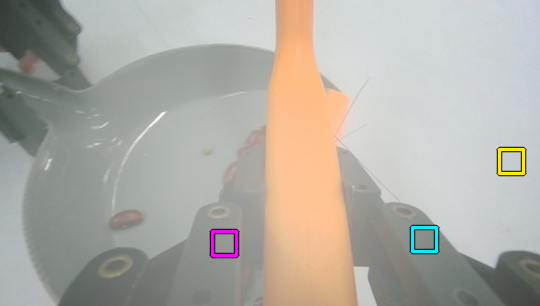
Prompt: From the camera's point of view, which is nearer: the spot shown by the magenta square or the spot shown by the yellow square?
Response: The spot shown by the magenta square.

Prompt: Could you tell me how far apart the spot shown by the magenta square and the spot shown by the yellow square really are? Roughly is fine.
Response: About 0.19 m.

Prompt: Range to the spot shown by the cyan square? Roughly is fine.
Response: About 0.06 m.

